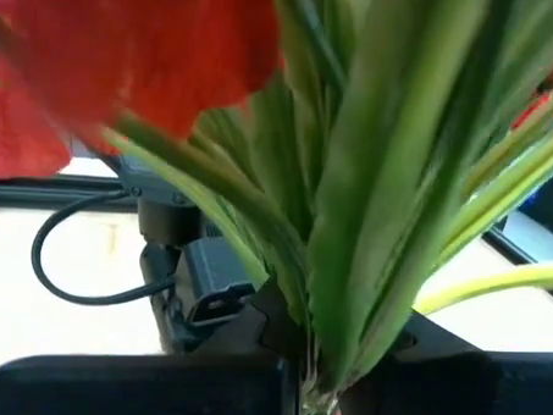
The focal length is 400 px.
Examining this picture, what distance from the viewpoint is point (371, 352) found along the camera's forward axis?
0.207 ft

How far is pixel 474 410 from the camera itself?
1.44 inches

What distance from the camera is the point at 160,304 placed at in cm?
25.7

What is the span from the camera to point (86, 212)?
515 mm

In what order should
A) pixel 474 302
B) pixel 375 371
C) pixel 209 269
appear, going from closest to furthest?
pixel 375 371, pixel 209 269, pixel 474 302

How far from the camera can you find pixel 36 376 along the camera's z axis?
0.113 ft

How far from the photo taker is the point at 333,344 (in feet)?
0.24

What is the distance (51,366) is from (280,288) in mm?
50

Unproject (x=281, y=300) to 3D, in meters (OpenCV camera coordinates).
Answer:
(0.001, 0.018, 0.076)

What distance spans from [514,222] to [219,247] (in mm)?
3228

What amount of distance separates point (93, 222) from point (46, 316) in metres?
0.17

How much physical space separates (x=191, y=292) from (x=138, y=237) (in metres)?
0.30

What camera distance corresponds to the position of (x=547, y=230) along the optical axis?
9.395 feet

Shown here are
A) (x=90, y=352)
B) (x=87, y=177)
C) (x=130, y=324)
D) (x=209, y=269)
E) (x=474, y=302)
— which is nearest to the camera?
(x=209, y=269)

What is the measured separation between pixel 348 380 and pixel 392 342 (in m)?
0.02

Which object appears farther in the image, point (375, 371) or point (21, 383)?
point (375, 371)

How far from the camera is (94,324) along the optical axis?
0.35 meters

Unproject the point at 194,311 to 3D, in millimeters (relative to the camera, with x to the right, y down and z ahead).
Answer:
(-43, 55, 209)

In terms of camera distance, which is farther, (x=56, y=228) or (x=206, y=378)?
(x=56, y=228)

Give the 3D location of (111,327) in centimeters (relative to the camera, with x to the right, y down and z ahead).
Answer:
(-14.4, 10.5, 34.8)

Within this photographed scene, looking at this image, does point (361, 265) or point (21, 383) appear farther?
point (361, 265)

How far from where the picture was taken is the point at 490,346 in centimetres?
39.7
